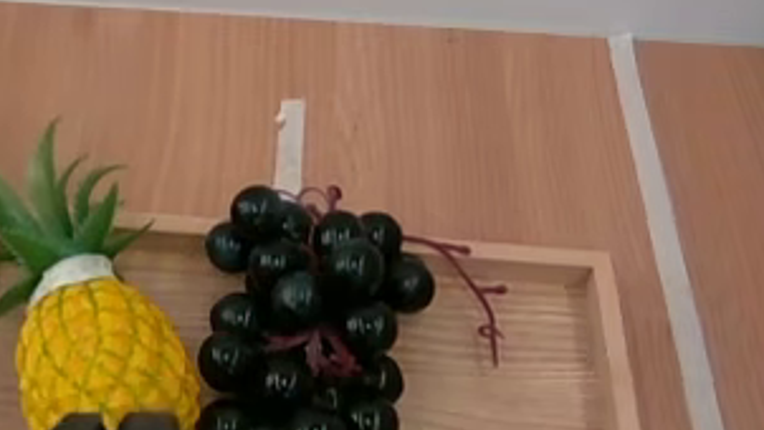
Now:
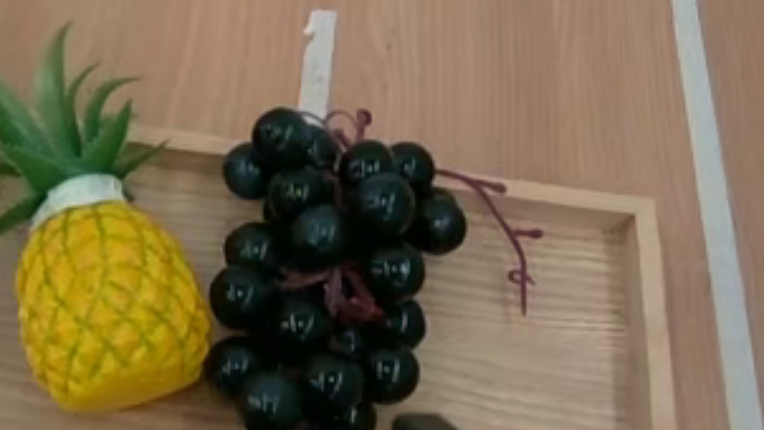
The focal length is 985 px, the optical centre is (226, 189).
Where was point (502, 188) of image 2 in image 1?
[467, 250]
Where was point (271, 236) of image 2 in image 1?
[253, 304]
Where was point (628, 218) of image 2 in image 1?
[587, 271]
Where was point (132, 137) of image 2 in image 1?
[119, 222]
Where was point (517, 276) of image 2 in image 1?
[487, 331]
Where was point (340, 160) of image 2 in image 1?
[313, 232]
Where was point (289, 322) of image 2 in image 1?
[273, 380]
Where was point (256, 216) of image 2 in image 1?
[238, 287]
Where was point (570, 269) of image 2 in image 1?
[536, 322]
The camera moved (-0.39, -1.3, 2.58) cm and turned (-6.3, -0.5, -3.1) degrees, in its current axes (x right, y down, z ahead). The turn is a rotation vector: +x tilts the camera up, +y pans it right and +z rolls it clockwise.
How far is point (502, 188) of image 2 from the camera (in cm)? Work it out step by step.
In image 1: (467, 250)
Lens distortion: small
Without the rotation = (467, 250) rotated by (6.3, 0.5, 3.1) degrees = (475, 155)
Shift in y = 155 − 188 = -33 px
Pixels from centre = 155 − 189 = -34 px
Depth = (focal length × move down − pixels from centre × move ahead) / shift = (985 × (-1.3) − (-34) × 2.58) / (-33) = (-1280.5 − (-87.72)) / (-33) = -1192.78 / (-33) = 36.1 cm
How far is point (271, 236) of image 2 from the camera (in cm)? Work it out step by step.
In image 1: (253, 304)
Lens distortion: small
Without the rotation = (253, 304) rotated by (6.3, 0.5, 3.1) degrees = (258, 197)
Shift in y = 197 − 236 = -39 px
Pixels from centre = 197 − 189 = 8 px
Depth = (focal length × move down − pixels from centre × move ahead) / shift = (985 × (-1.3) − 8 × 2.58) / (-39) = (-1280.5 − 20.64) / (-39) = -1301.14 / (-39) = 33.4 cm
